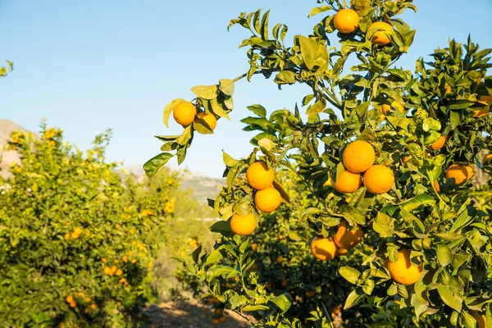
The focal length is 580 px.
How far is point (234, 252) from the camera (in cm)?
147.9
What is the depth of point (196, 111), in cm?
138.2
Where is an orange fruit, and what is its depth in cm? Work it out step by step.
Pixel: (404, 269)
Edge pixels: (396, 260), (415, 282)
Size in the image = sqrt((415 - 396)^2 + (282 - 260)^2) = 29 px
Real size: about 6.2 cm
Depth = focal length * real size / size in the image = 580 * 6.2 / 29 = 124.0 cm
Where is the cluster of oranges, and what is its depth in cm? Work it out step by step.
Pixel: (261, 197)
Edge pixels: (243, 234), (269, 167)
Size in the image = sqrt((269 - 243)^2 + (234 - 167)^2) = 72 px
Real size: about 17.0 cm
Depth = focal length * real size / size in the image = 580 * 17.0 / 72 = 136.9 cm
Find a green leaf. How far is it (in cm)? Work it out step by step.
Pixel: (313, 53)
Edge pixels: (299, 34), (324, 70)
Size in the image = sqrt((324 - 299)^2 + (70 - 34)^2) = 44 px
Real size: about 10.0 cm
Depth = focal length * real size / size in the image = 580 * 10.0 / 44 = 131.8 cm
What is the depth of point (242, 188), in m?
1.378
